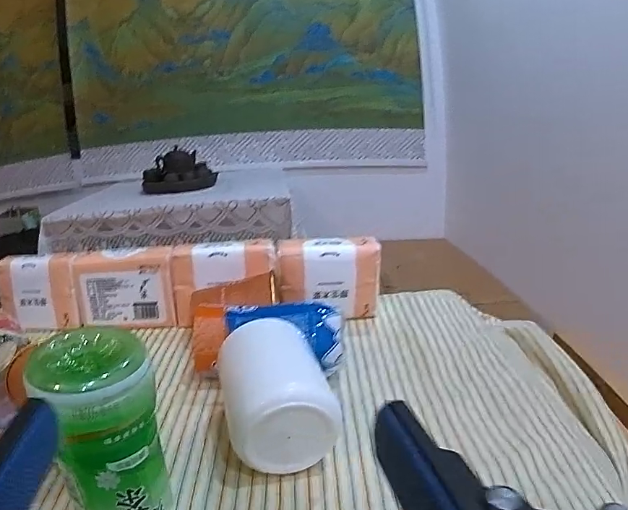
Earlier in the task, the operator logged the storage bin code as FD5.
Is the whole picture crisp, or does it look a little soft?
It looks a little soft, with the fine details slightly blurred.
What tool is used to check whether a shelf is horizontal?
A spirit level
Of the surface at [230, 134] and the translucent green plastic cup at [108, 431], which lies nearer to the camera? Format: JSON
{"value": "translucent green plastic cup at [108, 431]"}
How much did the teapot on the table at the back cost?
The photo can't show what the teapot cost.
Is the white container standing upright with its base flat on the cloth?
No, it is tipped over on its side.
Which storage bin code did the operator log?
FD5
